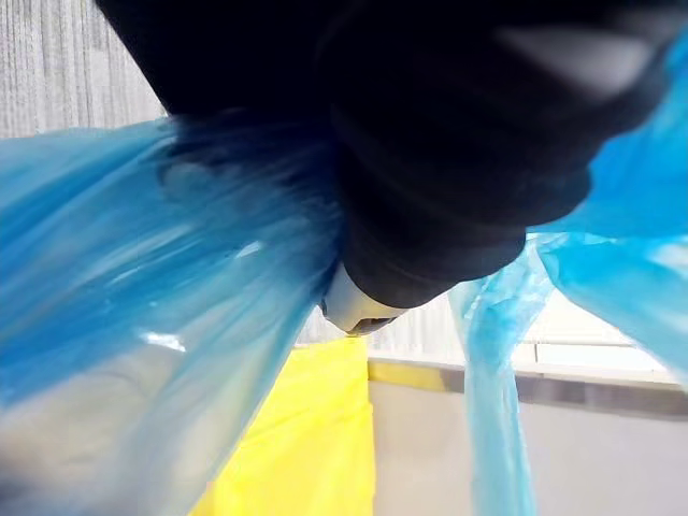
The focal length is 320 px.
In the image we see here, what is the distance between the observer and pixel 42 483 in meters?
0.115

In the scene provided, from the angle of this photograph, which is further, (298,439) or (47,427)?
(298,439)

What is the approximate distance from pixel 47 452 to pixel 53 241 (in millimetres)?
76

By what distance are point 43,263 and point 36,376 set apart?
0.131 feet

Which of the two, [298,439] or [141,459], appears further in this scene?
[298,439]

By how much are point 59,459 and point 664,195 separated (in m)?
0.219

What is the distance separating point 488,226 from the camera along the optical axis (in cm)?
6.2

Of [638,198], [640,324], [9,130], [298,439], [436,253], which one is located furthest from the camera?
[9,130]

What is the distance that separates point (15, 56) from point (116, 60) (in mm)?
145

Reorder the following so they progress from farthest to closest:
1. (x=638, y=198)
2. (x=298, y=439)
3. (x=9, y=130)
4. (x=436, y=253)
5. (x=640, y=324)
1. (x=9, y=130)
2. (x=298, y=439)
3. (x=640, y=324)
4. (x=638, y=198)
5. (x=436, y=253)

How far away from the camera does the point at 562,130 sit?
0.045 meters

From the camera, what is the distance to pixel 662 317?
0.129 metres

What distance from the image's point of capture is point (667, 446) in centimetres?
32.6

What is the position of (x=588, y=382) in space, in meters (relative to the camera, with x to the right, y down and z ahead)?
(0.276, 0.133, 0.376)

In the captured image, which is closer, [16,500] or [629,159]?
[629,159]

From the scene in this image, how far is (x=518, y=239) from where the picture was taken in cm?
7.0

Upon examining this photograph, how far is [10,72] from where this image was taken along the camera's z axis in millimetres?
462

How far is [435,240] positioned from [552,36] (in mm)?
37

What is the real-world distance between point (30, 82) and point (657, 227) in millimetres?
751

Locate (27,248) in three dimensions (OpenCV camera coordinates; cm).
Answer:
(-10.6, -0.6, 10.4)

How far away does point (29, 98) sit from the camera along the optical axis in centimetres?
48.2

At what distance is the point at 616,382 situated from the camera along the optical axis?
0.362 meters

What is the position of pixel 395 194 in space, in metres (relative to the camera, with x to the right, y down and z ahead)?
(0.008, -0.014, 0.062)
